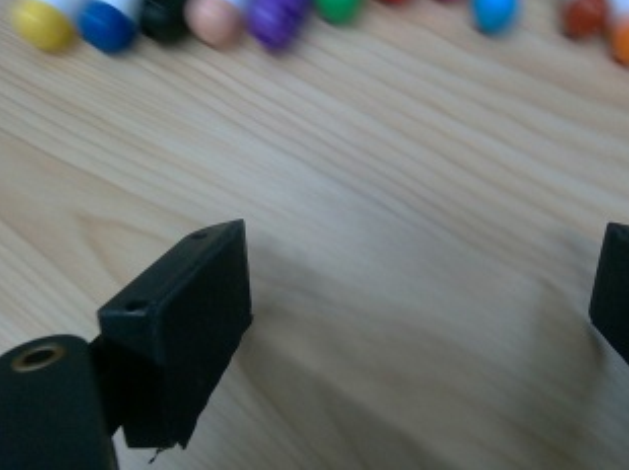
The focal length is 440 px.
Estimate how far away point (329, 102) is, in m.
0.135
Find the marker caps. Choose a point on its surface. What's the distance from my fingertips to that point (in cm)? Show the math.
Where the fingertips would meet: pixel (411, 252), depth ≈ 11.2 cm
Marker caps: pixel (283, 7), depth ≈ 13.5 cm
Ahead = object depth - fingertip depth = 13.5 - 11.2 = 2.3 cm
Right of the fingertips ≈ -3.8 cm
Down from the fingertips ≈ -7.4 cm
Distance = sqrt(ahead^2 + right^2 + down^2) = sqrt(2.3^2 + (-3.8)^2 + (-7.4)^2) = 8.6 cm
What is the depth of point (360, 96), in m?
0.136
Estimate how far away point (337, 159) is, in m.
0.125
